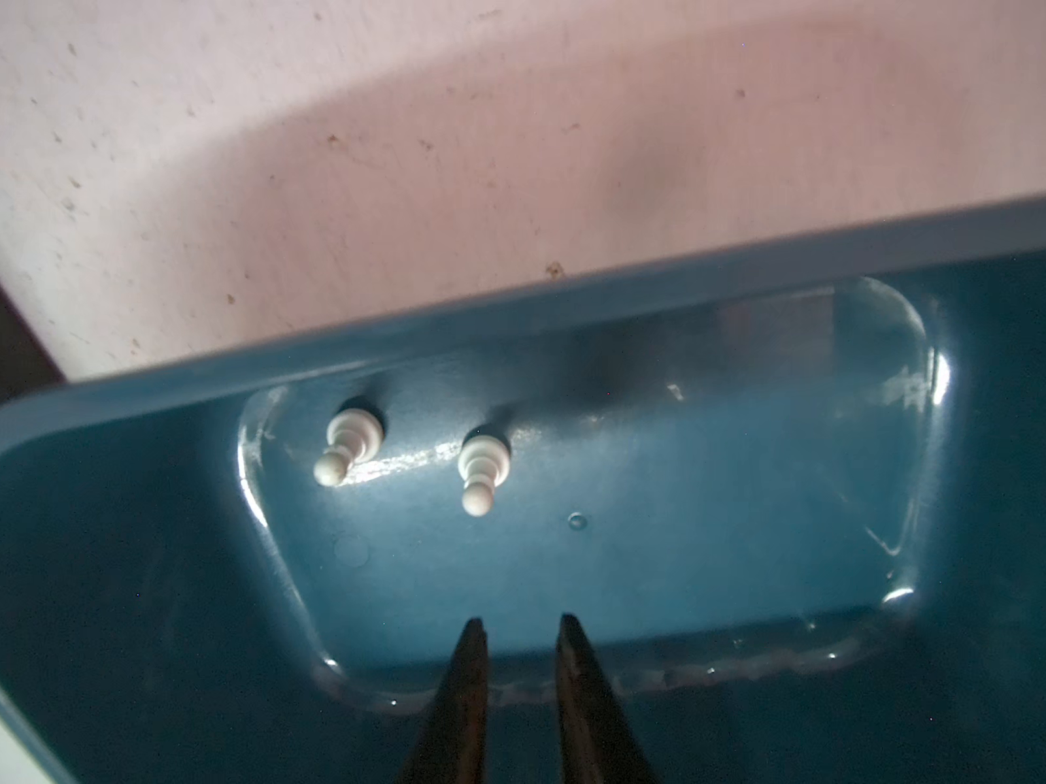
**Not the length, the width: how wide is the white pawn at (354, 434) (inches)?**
0.5 in

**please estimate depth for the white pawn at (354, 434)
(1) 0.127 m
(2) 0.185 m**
1

